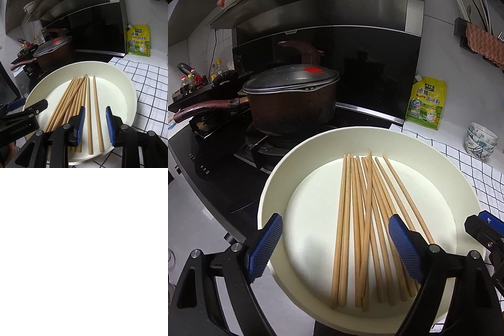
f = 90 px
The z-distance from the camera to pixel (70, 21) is 0.52m.
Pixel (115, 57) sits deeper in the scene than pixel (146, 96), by 0.18m.
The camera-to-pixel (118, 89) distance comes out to 0.24m.
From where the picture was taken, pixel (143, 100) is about 0.22m away.
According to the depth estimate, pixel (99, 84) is 0.28m from the camera.
